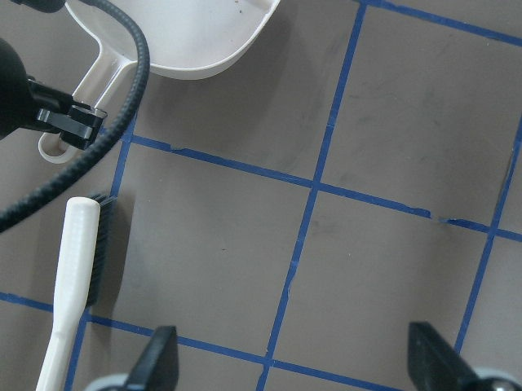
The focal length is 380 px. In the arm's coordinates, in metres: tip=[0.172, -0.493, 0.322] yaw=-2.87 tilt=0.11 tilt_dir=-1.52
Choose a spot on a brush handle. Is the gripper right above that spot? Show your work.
Brush handle: pixel (82, 212)
Where the gripper would land: (268, 242)
Gap right in the picture ≈ -0.210 m
Gap up in the picture ≈ 0.046 m
Picture right, in the arm's axes = (cos(yaw), sin(yaw)) = (cos(-2.87), sin(-2.87)) = (-0.963, -0.268)
Picture up, in the arm's axes = (-sin(yaw), cos(yaw)) = (0.268, -0.963)
Move = gap right × picture right + gap up × picture up = -0.210 × (-0.963, -0.268) + 0.046 × (0.268, -0.963) = (0.215, 0.012) m
Goal = tip + move = (0.172, -0.493) + (0.215, 0.012) = (0.387, -0.481) m
Distance to move = √(0.215² + 0.012²) = 0.215 m
Lined up (within 0.02 m)? 0.215 ≥ 0.02, so no
